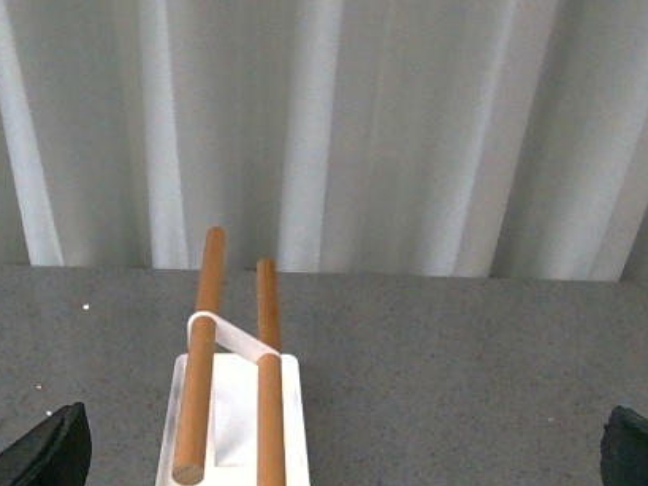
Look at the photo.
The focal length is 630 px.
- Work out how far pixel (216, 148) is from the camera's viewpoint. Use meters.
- It's roughly 0.660m from the lens.
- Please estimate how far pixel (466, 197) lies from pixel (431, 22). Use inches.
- Roughly 7.1in.
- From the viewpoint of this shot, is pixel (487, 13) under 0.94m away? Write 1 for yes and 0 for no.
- 1
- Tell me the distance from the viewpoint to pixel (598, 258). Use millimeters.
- That's 744mm.
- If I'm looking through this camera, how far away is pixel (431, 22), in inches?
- 24.7in or so.
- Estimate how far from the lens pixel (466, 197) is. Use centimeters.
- Looks like 69.2cm.
